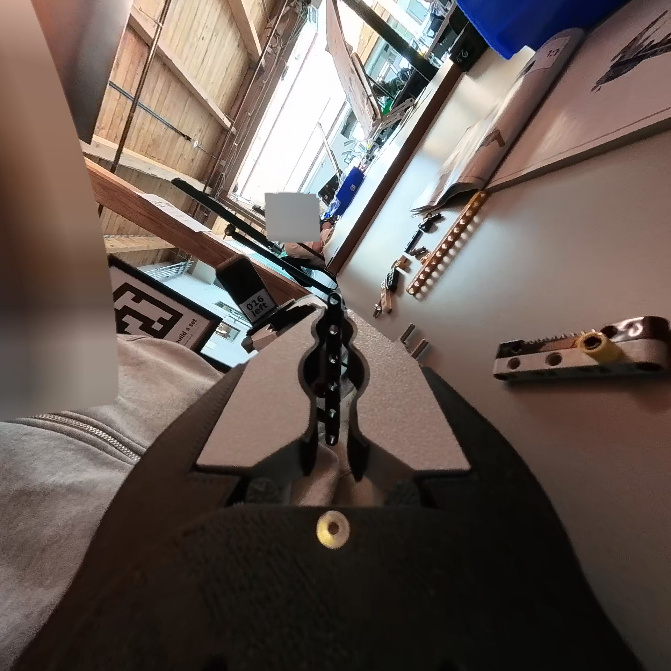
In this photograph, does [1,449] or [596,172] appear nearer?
[596,172]

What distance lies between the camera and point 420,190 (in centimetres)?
45.5

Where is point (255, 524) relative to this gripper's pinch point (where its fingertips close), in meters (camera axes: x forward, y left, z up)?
(-0.102, 0.014, -0.048)

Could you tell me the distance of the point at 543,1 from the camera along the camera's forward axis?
0.223 meters

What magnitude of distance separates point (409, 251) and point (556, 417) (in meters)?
0.276

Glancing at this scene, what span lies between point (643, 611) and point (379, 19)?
6.337ft

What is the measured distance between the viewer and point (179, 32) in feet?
11.094

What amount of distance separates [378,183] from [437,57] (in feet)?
9.087

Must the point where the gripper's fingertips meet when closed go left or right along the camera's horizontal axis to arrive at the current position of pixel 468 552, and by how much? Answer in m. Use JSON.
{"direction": "right", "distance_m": 0.022}

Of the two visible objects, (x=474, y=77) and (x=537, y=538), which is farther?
(x=474, y=77)

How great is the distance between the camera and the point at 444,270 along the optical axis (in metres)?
0.237

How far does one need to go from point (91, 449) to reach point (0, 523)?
5.4cm

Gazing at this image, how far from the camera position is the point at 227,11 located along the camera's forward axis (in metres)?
3.952

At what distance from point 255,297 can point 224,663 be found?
1.136 feet

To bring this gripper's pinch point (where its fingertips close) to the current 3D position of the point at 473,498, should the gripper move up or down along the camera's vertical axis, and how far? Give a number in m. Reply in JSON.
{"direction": "down", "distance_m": 0.048}

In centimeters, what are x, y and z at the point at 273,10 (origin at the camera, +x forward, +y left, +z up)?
(482.0, 106.2, 556.2)

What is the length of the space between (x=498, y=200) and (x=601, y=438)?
0.195 m

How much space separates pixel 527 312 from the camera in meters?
0.137

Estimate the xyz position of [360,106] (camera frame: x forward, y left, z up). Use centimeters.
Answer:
(120.3, -10.7, 97.9)

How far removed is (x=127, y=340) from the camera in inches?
13.74

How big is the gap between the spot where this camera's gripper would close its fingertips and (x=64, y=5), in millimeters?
2948

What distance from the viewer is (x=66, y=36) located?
1.720m

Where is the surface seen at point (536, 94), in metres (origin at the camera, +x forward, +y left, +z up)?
(0.223, -0.160, 0.191)

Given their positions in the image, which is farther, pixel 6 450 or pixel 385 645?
pixel 6 450

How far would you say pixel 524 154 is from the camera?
0.209 metres

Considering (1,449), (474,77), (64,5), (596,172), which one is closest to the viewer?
(596,172)

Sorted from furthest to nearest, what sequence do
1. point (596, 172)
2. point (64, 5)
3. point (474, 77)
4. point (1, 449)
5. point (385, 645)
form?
point (64, 5), point (474, 77), point (1, 449), point (596, 172), point (385, 645)
